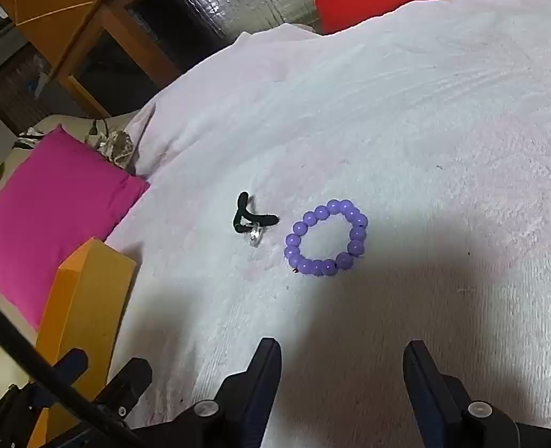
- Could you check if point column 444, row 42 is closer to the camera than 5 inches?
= No
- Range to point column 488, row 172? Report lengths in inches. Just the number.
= 6.2
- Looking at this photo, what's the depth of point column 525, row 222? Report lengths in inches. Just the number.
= 5.0
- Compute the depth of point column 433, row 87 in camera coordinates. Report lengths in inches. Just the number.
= 9.3
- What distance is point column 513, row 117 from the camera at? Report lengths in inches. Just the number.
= 6.6
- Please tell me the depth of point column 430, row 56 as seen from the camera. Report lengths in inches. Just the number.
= 11.0
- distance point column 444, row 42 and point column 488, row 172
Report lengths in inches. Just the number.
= 8.7
